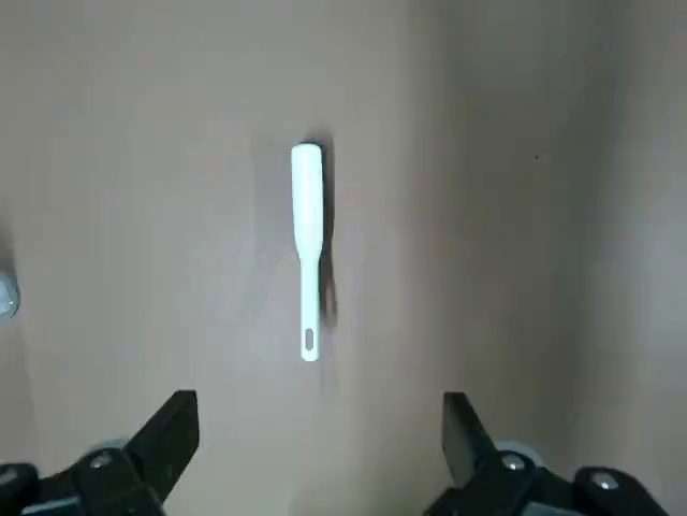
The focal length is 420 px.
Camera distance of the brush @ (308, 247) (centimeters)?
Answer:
around 54.5 centimeters
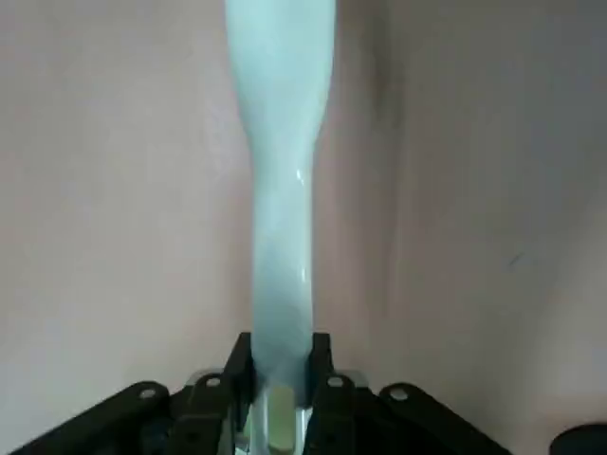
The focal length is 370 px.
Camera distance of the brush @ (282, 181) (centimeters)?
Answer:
around 13.0 centimeters
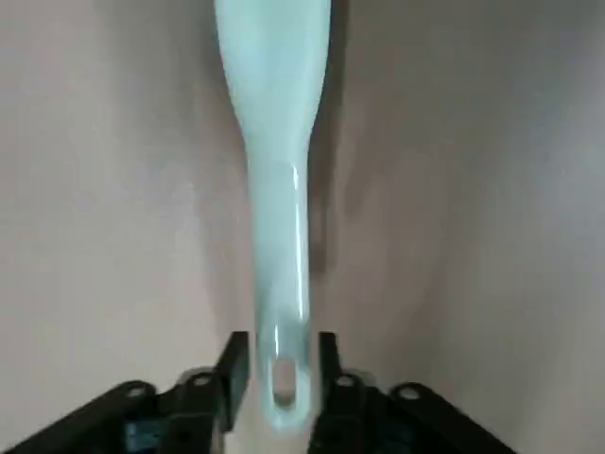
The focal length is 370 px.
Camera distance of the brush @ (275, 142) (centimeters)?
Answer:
around 13.8 centimeters
